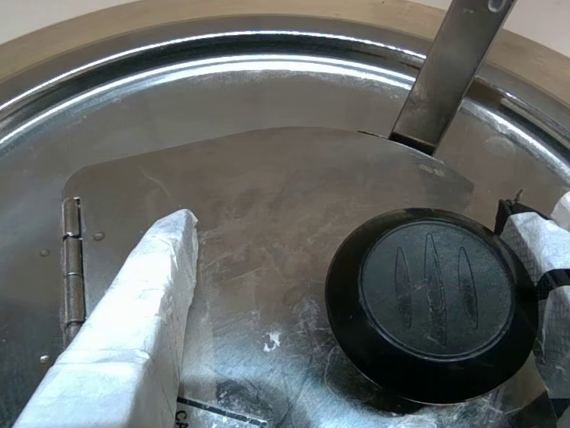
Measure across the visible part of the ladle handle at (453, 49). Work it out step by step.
Real size ~ 1.5 cm
Edges: (434, 39), (480, 64)
Size in the image = sqrt((480 - 434)**2 + (64 - 39)**2) = 52 px
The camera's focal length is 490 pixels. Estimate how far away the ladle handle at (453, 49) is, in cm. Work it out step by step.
Distance from the camera = focal length * real size / size in the image = 490 * 1.5 / 52 = 14.1 cm
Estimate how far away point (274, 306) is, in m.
0.121
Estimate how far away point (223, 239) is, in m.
0.130
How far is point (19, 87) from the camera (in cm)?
15.5
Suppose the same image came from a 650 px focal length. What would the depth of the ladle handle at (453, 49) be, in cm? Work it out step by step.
Distance from the camera = focal length * real size / size in the image = 650 * 1.5 / 52 = 18.8 cm
